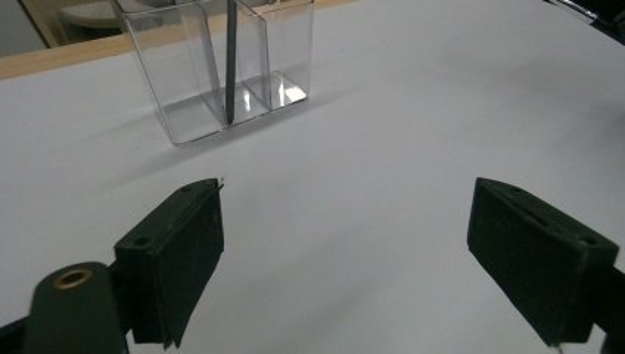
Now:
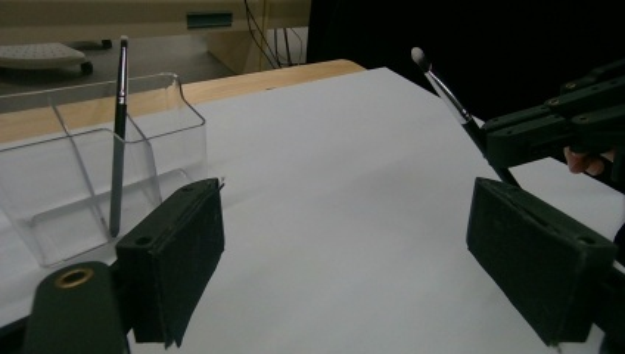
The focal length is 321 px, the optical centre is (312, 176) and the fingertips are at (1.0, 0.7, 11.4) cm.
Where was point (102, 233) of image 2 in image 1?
[218, 121]
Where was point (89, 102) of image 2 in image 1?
out of view
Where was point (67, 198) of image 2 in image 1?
[185, 93]
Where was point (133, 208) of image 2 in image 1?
[242, 102]
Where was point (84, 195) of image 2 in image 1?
[198, 92]
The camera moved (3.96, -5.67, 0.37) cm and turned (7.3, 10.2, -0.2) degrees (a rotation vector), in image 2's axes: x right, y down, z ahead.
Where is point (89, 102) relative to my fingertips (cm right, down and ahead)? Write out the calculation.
Match in image 1: out of view, so can't triangulate
Estimated depth ≈ 22.8 cm
Right of the camera ≈ -16.1 cm
Down from the camera ≈ -5.3 cm
Offset = (right, down, depth) - fingertips = (-16.1, -5.3, 22.8) - (1.0, 0.7, 11.4) = (-17.1, -6.0, 11.4) cm
Is that point where the fingertips would close? no
